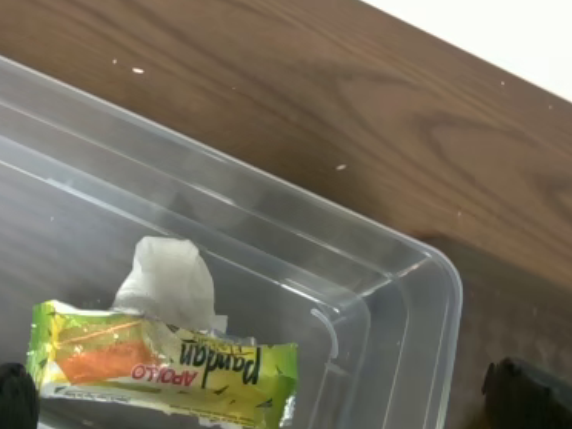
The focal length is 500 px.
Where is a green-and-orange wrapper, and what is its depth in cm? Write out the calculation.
Pixel: (108, 355)
Opposite edges: (30, 345), (295, 389)
Size in pixels = sqrt((295 - 30)^2 + (389 - 345)^2) = 269 px
Actual size: about 13.2 cm
Depth = focal length * actual size / size in pixels = 500 * 13.2 / 269 = 24.5 cm
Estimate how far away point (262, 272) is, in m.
0.310
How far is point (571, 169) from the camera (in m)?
0.411
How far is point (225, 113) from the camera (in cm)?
36.1
